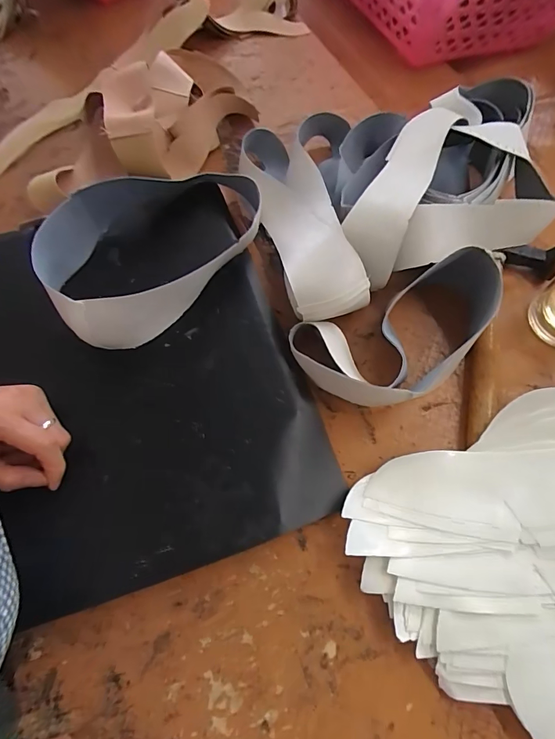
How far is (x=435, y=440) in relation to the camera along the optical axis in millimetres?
370

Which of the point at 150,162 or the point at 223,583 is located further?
the point at 150,162

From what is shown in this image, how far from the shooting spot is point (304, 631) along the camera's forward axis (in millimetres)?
312

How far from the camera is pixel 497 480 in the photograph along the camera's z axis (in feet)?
1.08

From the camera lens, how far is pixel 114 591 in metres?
0.30

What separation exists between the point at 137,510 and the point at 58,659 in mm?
121

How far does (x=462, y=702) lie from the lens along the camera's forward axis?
291 mm

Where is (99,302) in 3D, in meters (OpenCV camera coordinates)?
(-0.152, -0.057, 0.337)

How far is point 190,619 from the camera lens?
1.037 ft

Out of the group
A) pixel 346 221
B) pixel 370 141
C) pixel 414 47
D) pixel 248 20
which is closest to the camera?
pixel 346 221

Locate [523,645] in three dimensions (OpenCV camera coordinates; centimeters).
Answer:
(18.0, 20.2, 28.9)

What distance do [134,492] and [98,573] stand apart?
6.5 centimetres

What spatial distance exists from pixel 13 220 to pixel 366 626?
0.58 metres

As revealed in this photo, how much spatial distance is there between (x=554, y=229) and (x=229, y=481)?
1.548 ft

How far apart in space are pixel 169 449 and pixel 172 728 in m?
0.20

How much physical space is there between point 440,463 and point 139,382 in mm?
283

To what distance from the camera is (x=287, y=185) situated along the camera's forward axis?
435mm

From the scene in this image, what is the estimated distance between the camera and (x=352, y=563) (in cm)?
33.4

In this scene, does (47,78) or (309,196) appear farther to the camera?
(47,78)

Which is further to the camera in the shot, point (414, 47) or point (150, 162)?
point (414, 47)

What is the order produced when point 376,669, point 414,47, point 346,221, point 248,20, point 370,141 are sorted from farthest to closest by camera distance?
point 248,20, point 414,47, point 370,141, point 346,221, point 376,669

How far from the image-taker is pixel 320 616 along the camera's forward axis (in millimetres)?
316

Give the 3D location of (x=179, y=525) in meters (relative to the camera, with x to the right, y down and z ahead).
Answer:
(-0.080, 0.129, 0.325)
